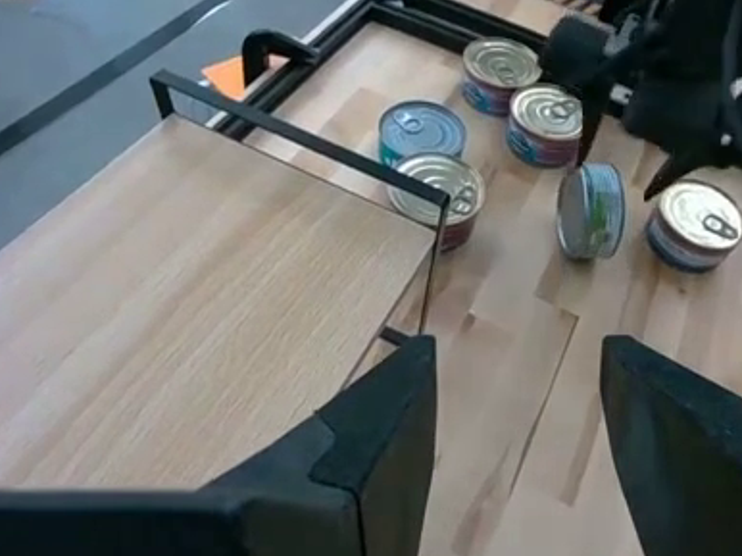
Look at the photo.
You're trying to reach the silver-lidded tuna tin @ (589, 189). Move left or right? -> right
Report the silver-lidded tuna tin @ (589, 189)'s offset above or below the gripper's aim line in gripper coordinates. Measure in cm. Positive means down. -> 7.3
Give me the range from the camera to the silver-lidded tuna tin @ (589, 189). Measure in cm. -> 51.9
